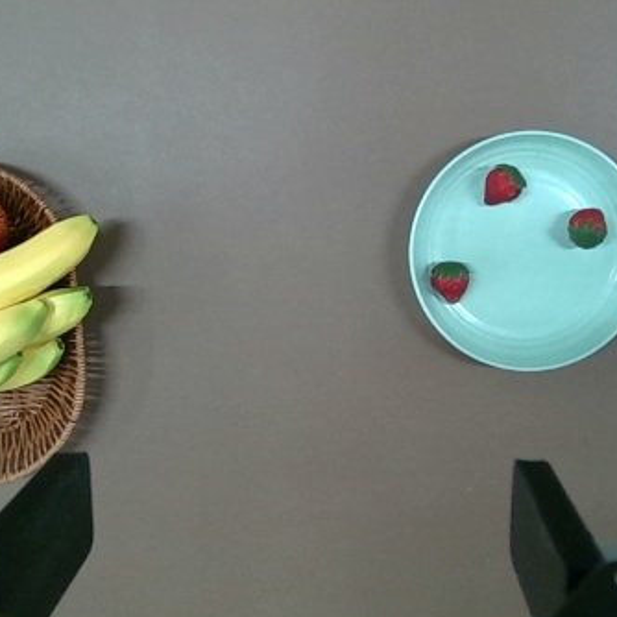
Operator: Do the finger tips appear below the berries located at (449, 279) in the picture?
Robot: Yes.
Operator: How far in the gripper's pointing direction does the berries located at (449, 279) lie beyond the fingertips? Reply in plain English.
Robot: The fingertips would come level with the berries located at (449, 279) after a forward move of 42.3 cm.
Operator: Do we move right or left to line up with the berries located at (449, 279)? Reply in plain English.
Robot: For alignment with the berries located at (449, 279), the direction of travel is right.
